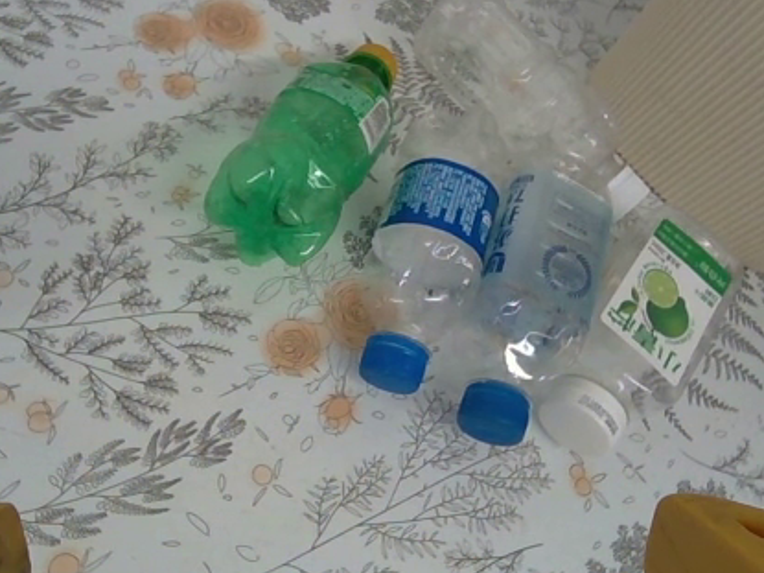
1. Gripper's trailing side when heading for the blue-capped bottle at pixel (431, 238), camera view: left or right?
Left
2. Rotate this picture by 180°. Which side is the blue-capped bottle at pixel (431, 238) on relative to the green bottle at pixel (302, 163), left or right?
Left
